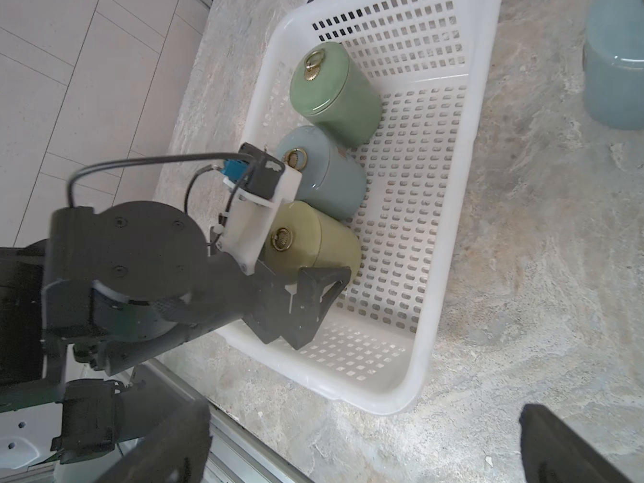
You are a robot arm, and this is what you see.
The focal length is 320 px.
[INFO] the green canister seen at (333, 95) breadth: 8 cm.
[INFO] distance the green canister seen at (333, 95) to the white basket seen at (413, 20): 11 cm.
